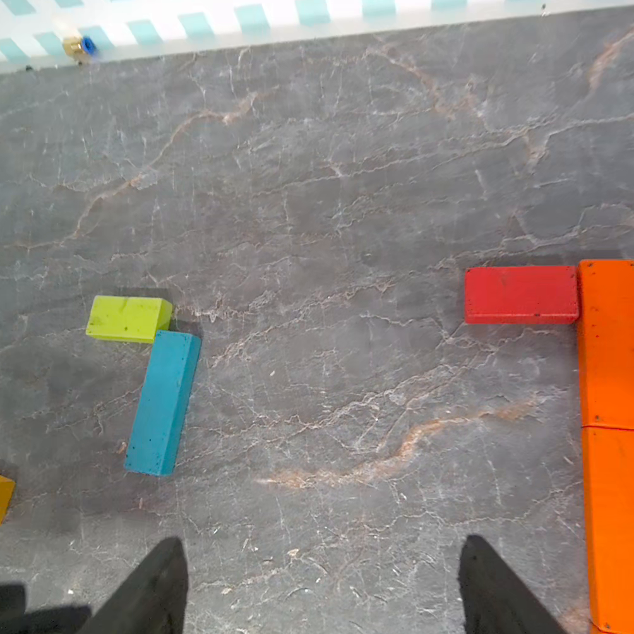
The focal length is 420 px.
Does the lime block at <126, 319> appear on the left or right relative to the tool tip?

I'd say left.

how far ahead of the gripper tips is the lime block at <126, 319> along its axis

Close to 219 millimetres.

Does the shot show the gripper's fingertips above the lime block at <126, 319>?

No.

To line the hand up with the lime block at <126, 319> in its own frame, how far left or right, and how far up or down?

The gripper should go 148 millimetres left and 44 millimetres down.

